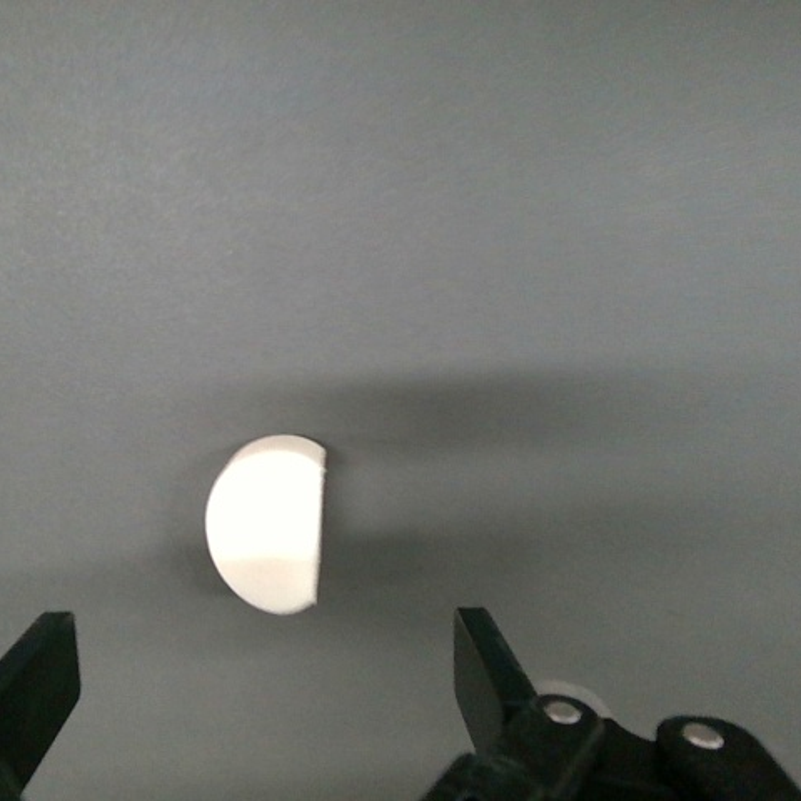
**Please, the length of the bun?
A) 1.6 cm
B) 0.8 cm
C) 3.3 cm
D) 6.7 cm**
D) 6.7 cm

**Let's figure out how wide the bun is.
A) 7.3 cm
B) 4.4 cm
C) 2.6 cm**
B) 4.4 cm

**What is the depth value of the bun?
A) 23.4 cm
B) 11.7 cm**
A) 23.4 cm

